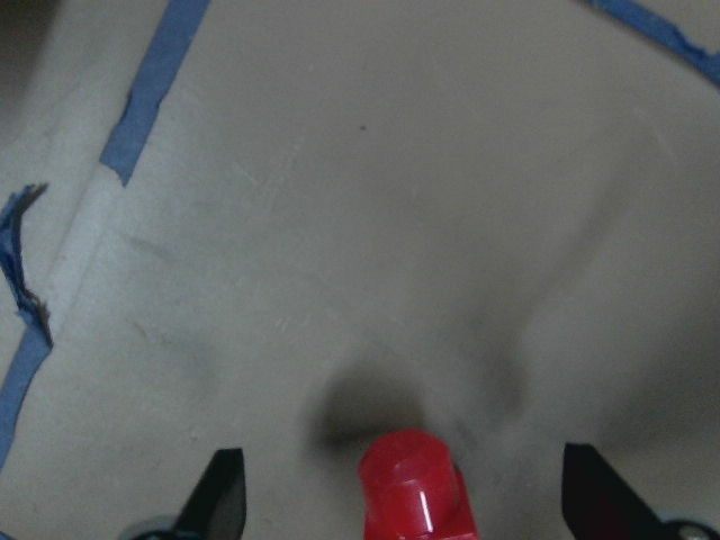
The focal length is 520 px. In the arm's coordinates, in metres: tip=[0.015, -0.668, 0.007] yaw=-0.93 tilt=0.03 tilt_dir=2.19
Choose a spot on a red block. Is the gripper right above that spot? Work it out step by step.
Red block: pixel (410, 487)
Where the gripper would land: (400, 458)
Gap right in the picture ≈ 0.002 m
Gap up in the picture ≈ 0.001 m
Picture right, in the arm's axes = (cos(yaw), sin(yaw)) = (cos(-0.93), sin(-0.93)) = (0.598, -0.802)
Picture up, in the arm's axes = (-sin(yaw), cos(yaw)) = (0.802, 0.598)
Move = gap right * picture right + gap up * picture up = 0.002 * (0.598, -0.802) + 0.001 * (0.802, 0.598) = (0.002, -0.001) m
Target = tip + move = (0.015, -0.668) + (0.002, -0.001) = (0.017, -0.669) m
Length of the move = sqrt(0.002^2 + (-0.001)^2) = 0.002 m
Lined up (within 0.02 m)? 0.002 < 0.02, so yes
